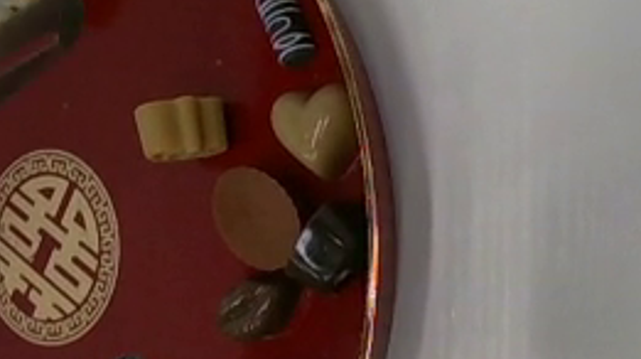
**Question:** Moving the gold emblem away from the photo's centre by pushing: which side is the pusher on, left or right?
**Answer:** right

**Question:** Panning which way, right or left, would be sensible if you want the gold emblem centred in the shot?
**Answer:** left

